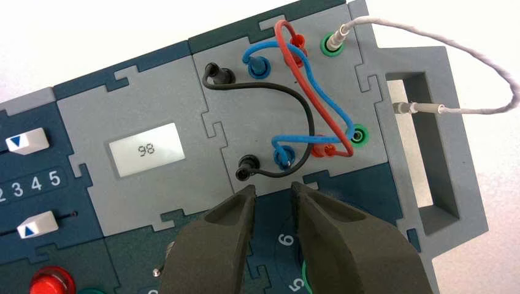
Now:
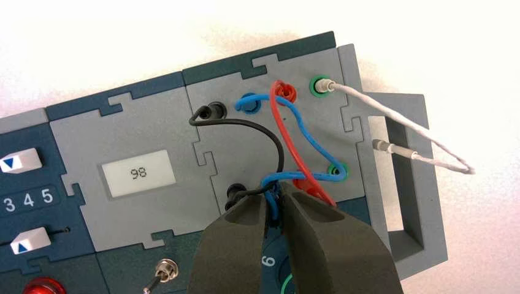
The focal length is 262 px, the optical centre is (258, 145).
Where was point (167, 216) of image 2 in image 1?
[177, 194]
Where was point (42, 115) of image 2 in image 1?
[49, 94]
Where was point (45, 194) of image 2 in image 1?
[52, 176]
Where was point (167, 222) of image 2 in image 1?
[176, 201]
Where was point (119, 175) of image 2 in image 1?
[127, 153]
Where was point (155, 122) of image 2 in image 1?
[162, 94]
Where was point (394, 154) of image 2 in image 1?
[418, 114]
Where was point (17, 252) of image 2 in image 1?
[24, 236]
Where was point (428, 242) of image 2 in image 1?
[464, 210]
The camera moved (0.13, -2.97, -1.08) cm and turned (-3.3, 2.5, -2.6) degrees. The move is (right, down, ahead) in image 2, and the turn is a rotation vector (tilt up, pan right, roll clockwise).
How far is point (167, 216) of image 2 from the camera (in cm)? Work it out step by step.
In image 1: (177, 194)
Lens distortion: small
With the camera's turn undone = (177, 194) rotated by (3.3, -2.5, 2.6) degrees = (163, 175)
Disparity in y = 175 - 216 = -41 px
Pixels from centre = 175 - 145 = 30 px
Depth = (focal length · move down - pixels from centre · move ahead) / disparity = (262 · (-2.97) - 30 · (-1.08)) / (-41) = (-778.14 - (-32.4)) / (-41) = -745.74 / (-41) = 18.2 cm
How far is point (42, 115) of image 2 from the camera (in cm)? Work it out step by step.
In image 1: (49, 94)
Lens distortion: small
With the camera's turn undone = (49, 94) rotated by (3.3, -2.5, 2.6) degrees = (29, 66)
Disparity in y = 66 - 115 = -49 px
Pixels from centre = 66 - 145 = -79 px
Depth = (focal length · move down - pixels from centre · move ahead) / disparity = (262 · (-2.97) - (-79) · (-1.08)) / (-49) = (-778.14 - 85.32) / (-49) = -863.46 / (-49) = 17.6 cm
